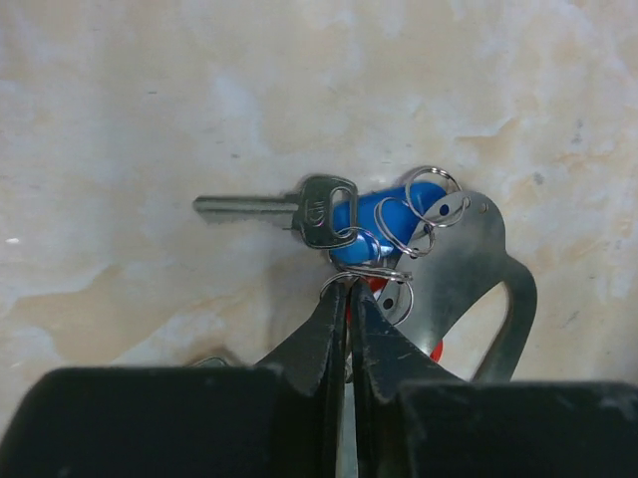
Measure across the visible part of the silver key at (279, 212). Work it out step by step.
Real size ≈ 5.1 cm
Opposite edges: (196, 212), (356, 212)
Apparent size = 356 - 196 = 160 px
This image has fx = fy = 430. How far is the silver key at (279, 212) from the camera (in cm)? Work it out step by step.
Distance from the camera = focal length * real size / apparent size = 430 * 5.1 / 160 = 13.7 cm
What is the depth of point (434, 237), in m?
0.16
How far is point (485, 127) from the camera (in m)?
0.16
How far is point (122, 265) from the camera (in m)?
0.13
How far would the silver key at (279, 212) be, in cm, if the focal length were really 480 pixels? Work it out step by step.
Distance from the camera = focal length * real size / apparent size = 480 * 5.1 / 160 = 15.3 cm
